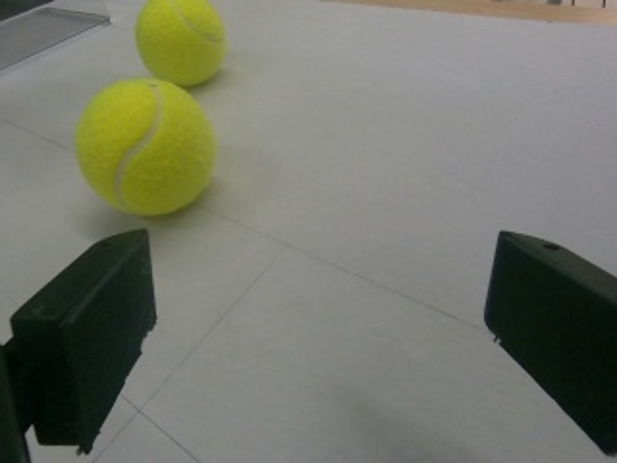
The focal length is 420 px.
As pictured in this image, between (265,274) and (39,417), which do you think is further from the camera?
(265,274)

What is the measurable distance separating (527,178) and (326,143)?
0.107 meters

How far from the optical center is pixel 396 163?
232 mm

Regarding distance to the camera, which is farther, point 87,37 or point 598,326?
point 87,37

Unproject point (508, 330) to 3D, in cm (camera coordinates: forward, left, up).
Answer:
(9.2, -4.2, -2.1)

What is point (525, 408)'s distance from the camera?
137 mm

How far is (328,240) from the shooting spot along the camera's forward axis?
195mm

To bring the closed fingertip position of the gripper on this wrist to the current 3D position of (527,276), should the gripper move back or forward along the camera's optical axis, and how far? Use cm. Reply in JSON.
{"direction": "back", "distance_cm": 2.6}

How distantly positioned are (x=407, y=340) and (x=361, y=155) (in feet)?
0.386

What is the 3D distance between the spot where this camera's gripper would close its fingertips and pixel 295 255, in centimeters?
7.8

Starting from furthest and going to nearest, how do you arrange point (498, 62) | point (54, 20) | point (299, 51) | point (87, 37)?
point (54, 20), point (87, 37), point (299, 51), point (498, 62)

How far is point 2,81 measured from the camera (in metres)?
0.367

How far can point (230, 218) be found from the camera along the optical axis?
211 millimetres

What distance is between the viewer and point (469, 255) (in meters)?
0.183

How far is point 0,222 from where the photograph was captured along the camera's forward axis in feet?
0.735

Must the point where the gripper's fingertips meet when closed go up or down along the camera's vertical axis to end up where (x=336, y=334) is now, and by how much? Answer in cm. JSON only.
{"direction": "down", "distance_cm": 3.1}

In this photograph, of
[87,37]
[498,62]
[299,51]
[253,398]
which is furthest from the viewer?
[87,37]

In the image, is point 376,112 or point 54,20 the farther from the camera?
point 54,20

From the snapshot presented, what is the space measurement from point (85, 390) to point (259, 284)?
0.375ft

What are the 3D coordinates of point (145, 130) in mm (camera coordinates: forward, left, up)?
(175, 70, 43)

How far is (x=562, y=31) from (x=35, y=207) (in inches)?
15.24

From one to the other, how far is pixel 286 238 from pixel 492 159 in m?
0.119

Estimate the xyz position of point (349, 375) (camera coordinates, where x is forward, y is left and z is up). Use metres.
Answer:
(0.149, -0.014, -0.051)

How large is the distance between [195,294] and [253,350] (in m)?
0.039

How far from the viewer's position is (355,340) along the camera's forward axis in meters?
0.158

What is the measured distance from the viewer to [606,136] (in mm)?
233

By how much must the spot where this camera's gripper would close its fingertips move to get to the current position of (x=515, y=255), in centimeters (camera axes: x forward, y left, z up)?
(-2.4, -4.1, 0.4)
